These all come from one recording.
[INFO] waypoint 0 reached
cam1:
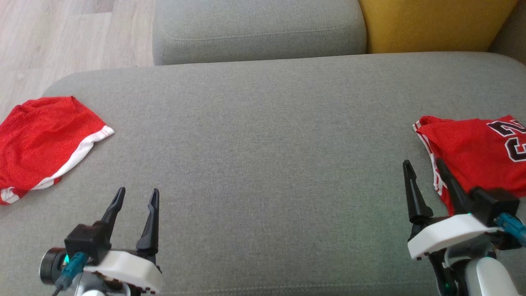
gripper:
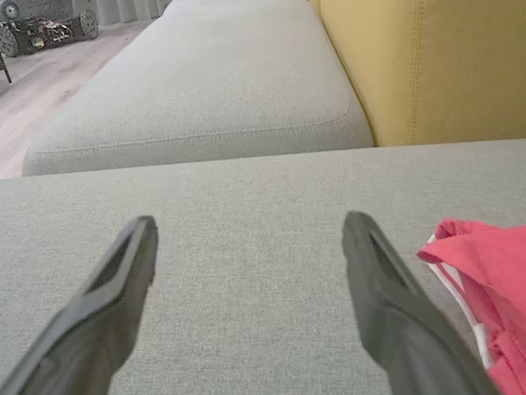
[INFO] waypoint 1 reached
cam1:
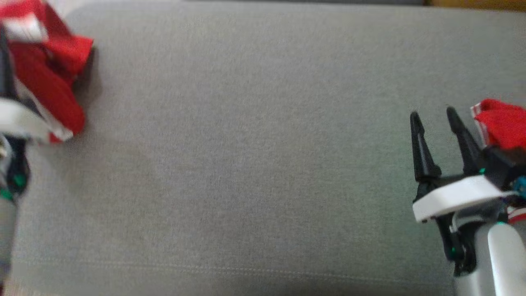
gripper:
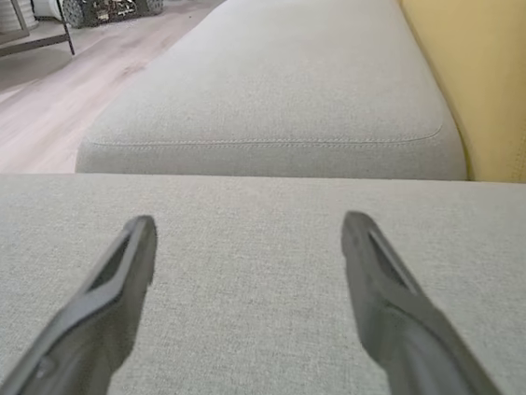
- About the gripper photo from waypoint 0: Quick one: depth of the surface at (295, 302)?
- 0.297 m.
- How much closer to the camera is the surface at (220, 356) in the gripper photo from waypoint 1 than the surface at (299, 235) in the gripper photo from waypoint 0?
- 0.092 m.
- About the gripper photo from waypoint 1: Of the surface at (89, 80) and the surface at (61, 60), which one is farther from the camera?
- The surface at (61, 60).
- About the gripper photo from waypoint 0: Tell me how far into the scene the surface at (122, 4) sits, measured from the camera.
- 3.656 m.
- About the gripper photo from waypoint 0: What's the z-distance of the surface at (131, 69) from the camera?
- 0.909 m.
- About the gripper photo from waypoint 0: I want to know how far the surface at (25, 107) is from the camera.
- 2.029 m.
